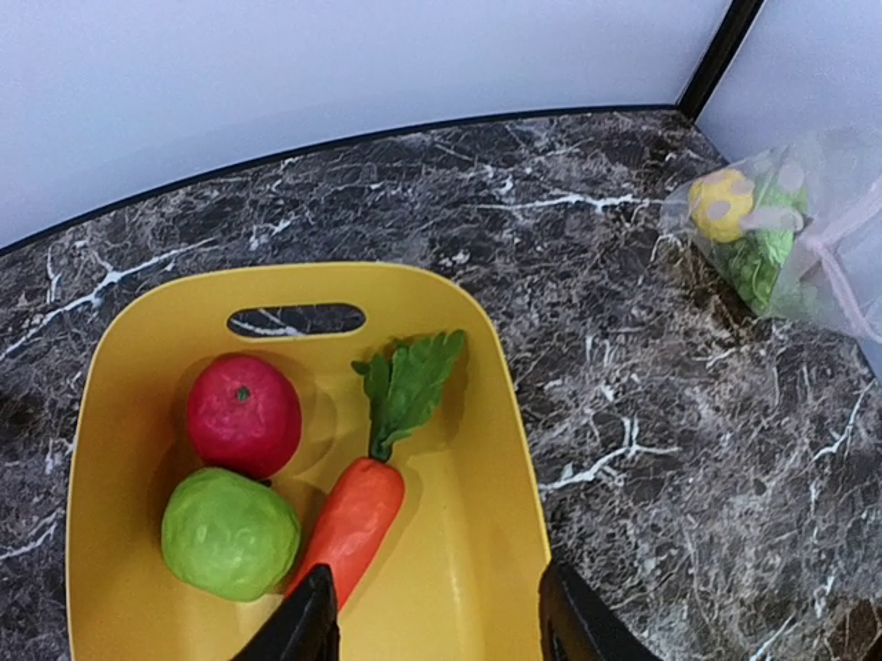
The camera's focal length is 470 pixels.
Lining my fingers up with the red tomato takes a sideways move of 10.6 centimeters to the left.
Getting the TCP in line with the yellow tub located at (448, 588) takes 0.9 centimeters to the right and 17.2 centimeters down.
